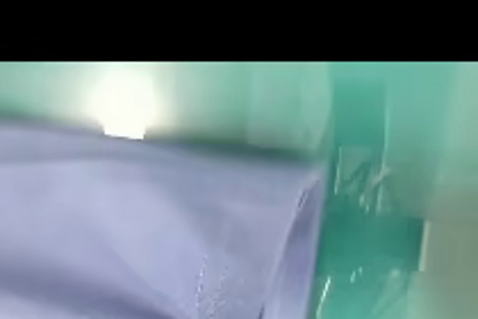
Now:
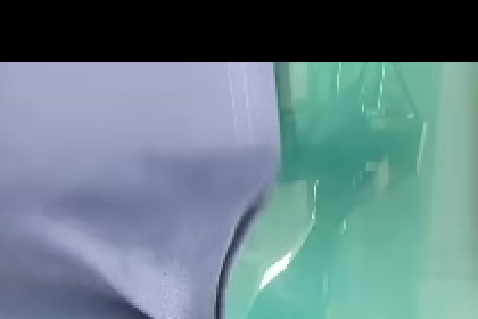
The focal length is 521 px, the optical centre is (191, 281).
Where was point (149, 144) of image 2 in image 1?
out of view
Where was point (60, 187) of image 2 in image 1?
out of view
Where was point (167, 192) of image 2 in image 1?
out of view
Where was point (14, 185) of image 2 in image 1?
out of view
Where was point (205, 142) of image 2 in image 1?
out of view
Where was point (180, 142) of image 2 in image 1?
out of view
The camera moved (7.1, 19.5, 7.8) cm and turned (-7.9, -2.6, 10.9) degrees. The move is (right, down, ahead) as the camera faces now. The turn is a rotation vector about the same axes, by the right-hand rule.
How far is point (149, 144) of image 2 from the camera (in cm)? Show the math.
Match in image 1: out of view, so can't triangulate
Depth by eye ≈ 26.3 cm
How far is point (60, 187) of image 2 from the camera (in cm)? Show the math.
Match in image 1: out of view, so can't triangulate
Depth by eye ≈ 27.5 cm
